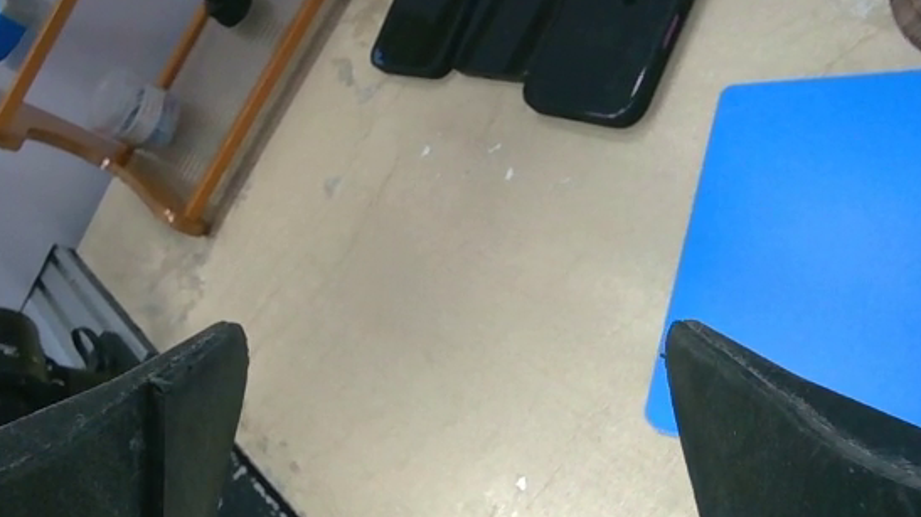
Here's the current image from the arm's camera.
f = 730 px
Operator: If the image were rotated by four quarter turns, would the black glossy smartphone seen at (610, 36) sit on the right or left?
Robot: right
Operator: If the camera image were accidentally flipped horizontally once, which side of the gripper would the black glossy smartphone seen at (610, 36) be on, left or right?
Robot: left
